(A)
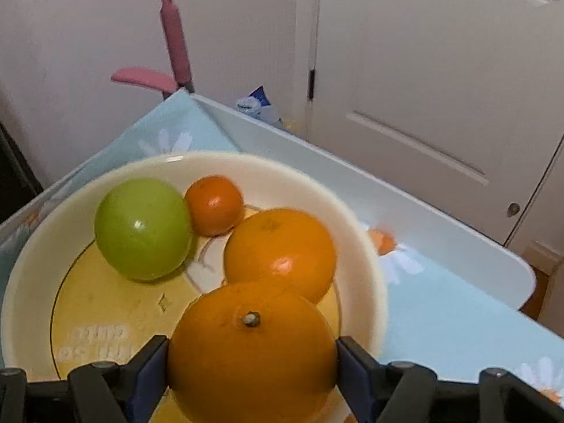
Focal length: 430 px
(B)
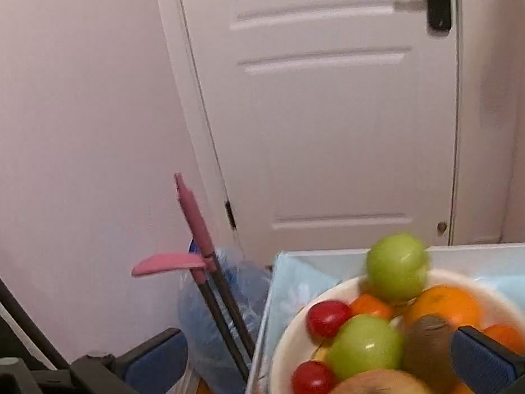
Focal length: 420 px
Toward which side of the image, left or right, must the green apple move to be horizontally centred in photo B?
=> left
